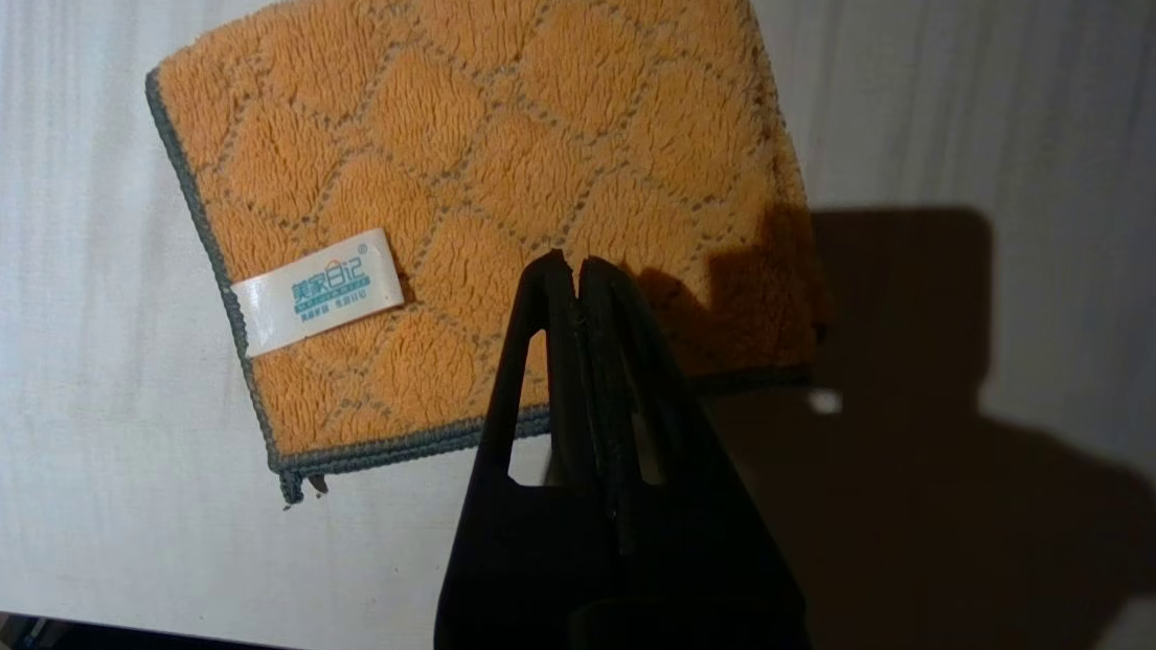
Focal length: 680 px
(1) Width of the label please. No need to be exact. Tell me briefly.
Solution: About 2cm.
(2) I need to know which of the bare tabletop and the cloth is farther from the camera. Answer in a sentence.
Solution: It would be the bare tabletop.
